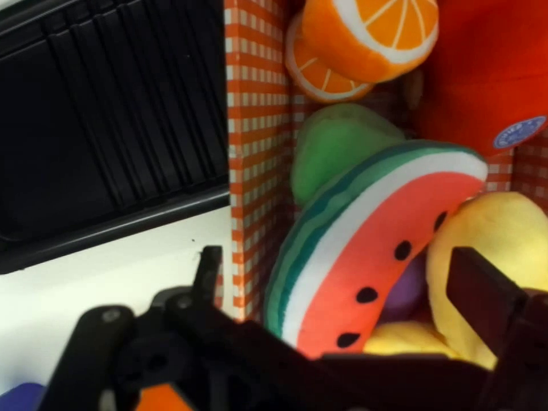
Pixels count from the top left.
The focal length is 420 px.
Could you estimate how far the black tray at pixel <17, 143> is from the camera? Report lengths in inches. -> Roughly 11.4 inches.
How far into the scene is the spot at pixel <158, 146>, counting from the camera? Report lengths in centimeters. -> It's about 27.9 centimeters away.
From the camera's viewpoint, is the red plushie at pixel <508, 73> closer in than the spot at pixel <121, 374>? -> no
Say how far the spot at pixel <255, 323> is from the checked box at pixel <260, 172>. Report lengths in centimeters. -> 11.1 centimeters or so.
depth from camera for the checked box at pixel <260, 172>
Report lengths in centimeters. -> Somewhere near 20.1 centimeters.
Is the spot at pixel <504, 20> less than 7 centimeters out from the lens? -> no
